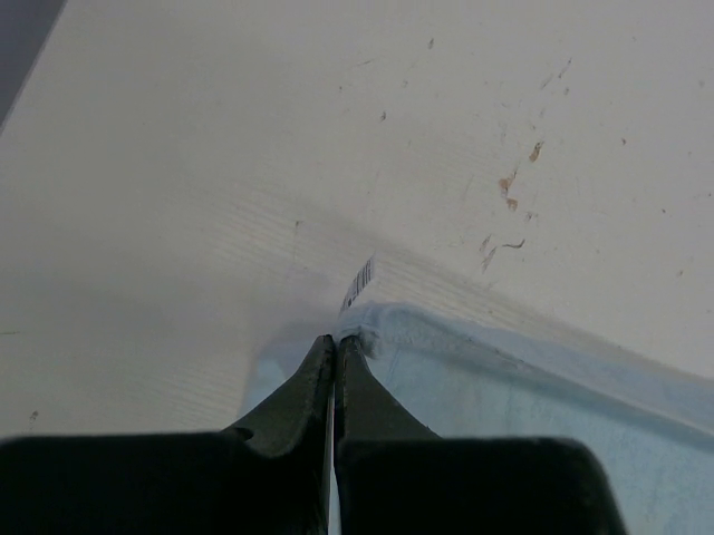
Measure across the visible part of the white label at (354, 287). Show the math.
Real size ~ 3.4 cm
Edge pixels: (341, 305), (374, 263)
Apparent size = sqrt((374 - 341)**2 + (305 - 263)**2) = 53 px
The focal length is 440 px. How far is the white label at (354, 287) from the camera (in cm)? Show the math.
Depth = focal length * real size / apparent size = 440 * 3.4 / 53 = 28.2 cm
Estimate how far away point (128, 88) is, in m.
0.262
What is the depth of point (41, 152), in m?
0.252
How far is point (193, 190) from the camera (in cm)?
26.3
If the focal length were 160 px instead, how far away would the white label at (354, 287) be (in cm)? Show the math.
Depth = focal length * real size / apparent size = 160 * 3.4 / 53 = 10.3 cm
